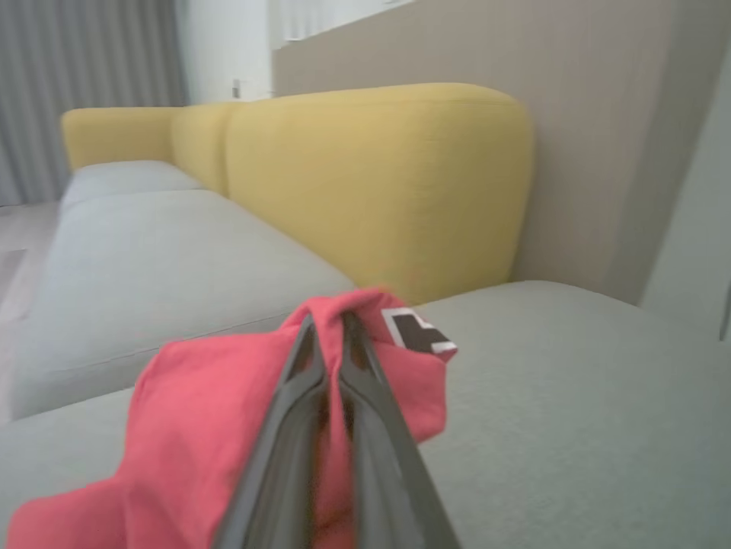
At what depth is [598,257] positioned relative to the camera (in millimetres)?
719

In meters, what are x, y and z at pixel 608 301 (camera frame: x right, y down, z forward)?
(0.386, 0.044, 0.620)

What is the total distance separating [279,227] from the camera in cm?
109.2

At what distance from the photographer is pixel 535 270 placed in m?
0.816

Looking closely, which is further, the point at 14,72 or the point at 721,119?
the point at 14,72

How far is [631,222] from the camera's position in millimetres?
685

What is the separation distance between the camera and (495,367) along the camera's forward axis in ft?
1.322

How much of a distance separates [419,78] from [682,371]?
85.4 centimetres

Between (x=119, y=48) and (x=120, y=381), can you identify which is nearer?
(x=120, y=381)

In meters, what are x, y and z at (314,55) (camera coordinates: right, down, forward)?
(-0.191, -0.807, 1.380)

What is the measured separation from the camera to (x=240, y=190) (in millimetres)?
1363

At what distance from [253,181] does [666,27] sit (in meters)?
1.039

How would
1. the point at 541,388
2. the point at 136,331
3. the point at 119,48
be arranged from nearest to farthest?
1. the point at 541,388
2. the point at 136,331
3. the point at 119,48

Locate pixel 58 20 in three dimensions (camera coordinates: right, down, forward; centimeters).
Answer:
(-226.1, -189.2, 251.0)

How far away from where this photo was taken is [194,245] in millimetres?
758

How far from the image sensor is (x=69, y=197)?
139.5 centimetres

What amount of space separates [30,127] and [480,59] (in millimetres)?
3393

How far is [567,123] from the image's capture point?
0.717 meters

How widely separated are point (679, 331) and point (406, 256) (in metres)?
0.397

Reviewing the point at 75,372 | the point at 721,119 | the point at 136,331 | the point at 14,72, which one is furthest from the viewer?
the point at 14,72

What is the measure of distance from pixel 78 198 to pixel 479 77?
4.627ft

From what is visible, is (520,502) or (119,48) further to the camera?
(119,48)

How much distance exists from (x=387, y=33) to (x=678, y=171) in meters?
0.785
